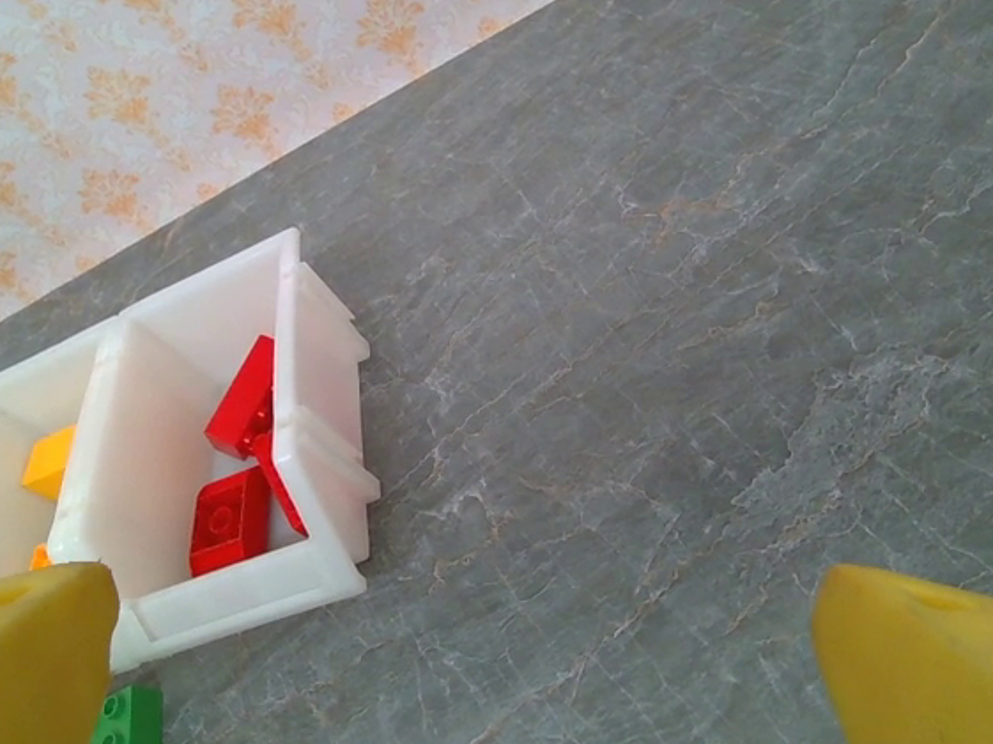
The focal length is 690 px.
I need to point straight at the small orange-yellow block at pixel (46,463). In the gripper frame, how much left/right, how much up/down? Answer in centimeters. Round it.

left: 25 cm, then down: 18 cm

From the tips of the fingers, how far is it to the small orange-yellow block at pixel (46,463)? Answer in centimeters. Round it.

41 cm

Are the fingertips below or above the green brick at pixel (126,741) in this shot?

above

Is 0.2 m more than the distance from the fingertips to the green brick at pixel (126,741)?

nope

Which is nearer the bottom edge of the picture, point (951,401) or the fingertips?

the fingertips

